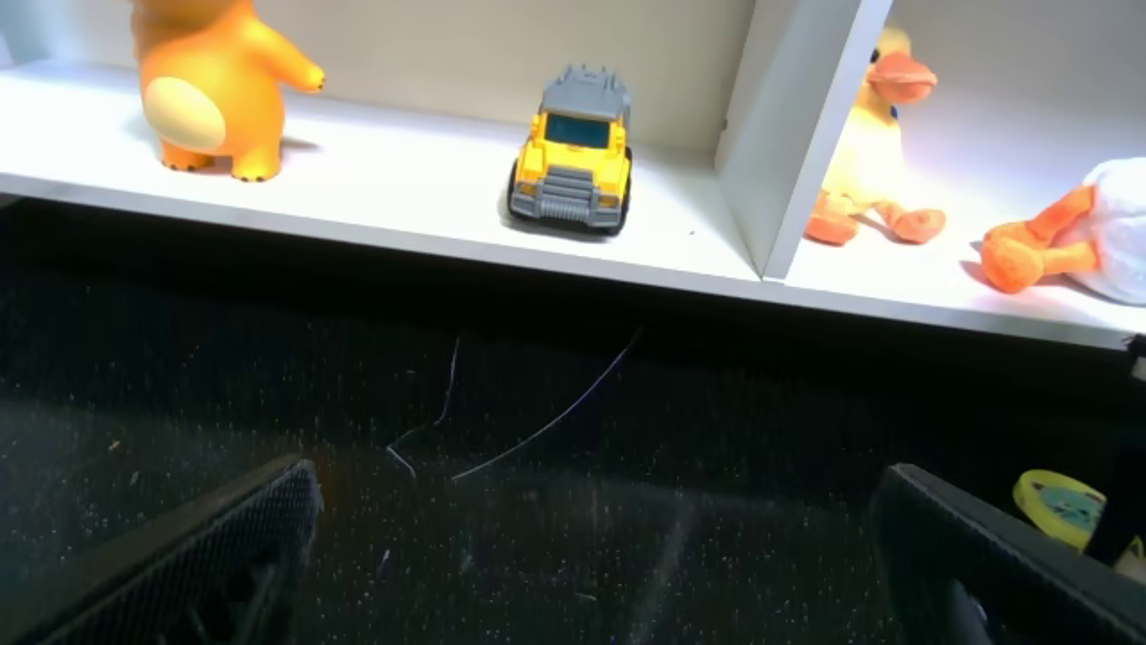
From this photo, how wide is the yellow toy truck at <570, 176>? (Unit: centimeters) 5.6 cm
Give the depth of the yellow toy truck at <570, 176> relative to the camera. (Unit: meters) 0.299 m
